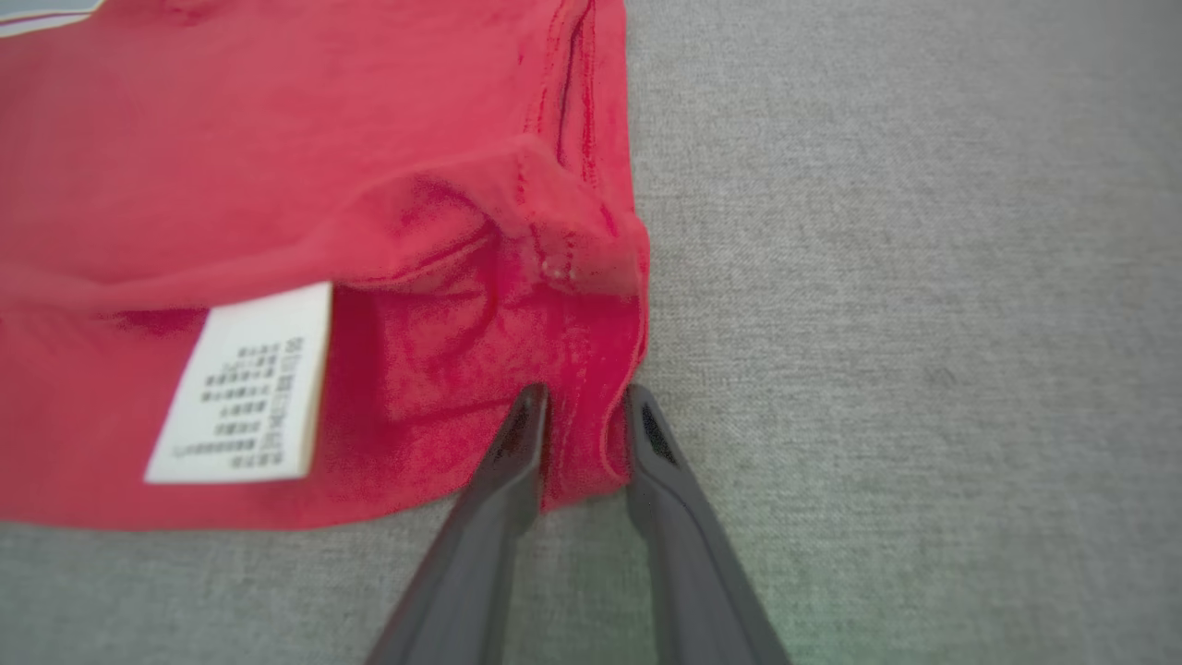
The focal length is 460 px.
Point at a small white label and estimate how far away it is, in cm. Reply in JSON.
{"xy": [244, 412], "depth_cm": 6.8}
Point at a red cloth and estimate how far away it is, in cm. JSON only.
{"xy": [264, 146], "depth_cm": 13.5}
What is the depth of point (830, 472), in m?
0.087
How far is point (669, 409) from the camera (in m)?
0.095
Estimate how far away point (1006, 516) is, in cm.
8.2
